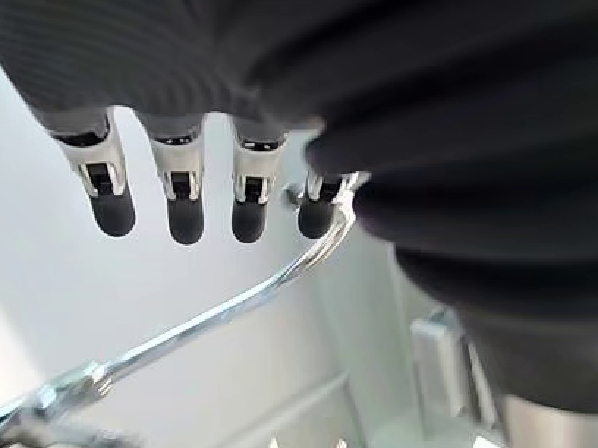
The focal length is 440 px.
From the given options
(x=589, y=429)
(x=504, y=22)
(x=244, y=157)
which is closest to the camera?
(x=504, y=22)

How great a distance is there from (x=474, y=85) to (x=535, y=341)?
0.215 ft

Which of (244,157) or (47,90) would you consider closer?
(47,90)

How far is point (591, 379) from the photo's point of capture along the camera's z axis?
10.2 centimetres

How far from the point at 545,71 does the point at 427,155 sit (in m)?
0.019

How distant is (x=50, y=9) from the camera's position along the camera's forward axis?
0.228 feet

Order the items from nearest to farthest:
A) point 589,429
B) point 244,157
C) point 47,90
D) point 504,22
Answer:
1. point 504,22
2. point 47,90
3. point 589,429
4. point 244,157

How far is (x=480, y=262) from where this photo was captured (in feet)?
0.296

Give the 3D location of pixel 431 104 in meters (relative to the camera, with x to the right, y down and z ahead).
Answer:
(0.019, -0.017, 0.067)

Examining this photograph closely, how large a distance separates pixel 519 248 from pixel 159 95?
7.4 centimetres

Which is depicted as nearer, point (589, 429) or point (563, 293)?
point (563, 293)

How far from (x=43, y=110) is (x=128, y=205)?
0.065 meters

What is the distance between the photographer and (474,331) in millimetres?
114

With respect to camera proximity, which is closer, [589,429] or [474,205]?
[474,205]

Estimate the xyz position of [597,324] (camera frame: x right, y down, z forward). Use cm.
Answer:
(4.9, 1.7, 7.7)

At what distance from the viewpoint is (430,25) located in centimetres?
5.9

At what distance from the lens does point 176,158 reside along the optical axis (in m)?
0.148

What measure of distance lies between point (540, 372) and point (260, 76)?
0.302 ft

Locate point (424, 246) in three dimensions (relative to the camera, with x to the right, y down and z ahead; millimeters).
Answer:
(25, 5, 94)

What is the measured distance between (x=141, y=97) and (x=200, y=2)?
2.8 cm

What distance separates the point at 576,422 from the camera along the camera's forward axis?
12.2 cm

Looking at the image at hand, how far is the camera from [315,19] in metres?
0.063

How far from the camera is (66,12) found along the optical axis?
0.070 meters
